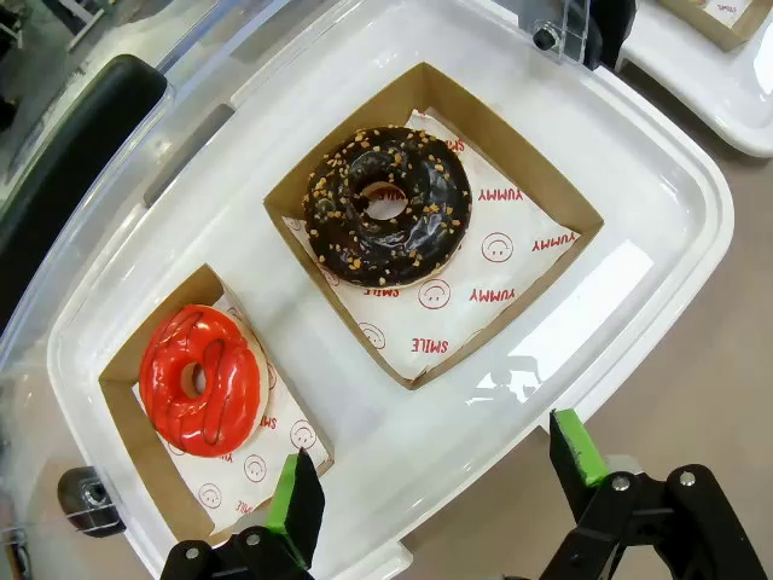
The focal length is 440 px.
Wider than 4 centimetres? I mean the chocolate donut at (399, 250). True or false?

True.

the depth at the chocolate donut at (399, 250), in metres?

0.219 metres.

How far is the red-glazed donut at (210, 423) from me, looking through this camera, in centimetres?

23.2 centimetres.

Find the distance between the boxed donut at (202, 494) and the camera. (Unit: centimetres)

25.3 centimetres.

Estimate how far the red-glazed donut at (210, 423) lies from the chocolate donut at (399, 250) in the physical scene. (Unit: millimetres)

145 millimetres.

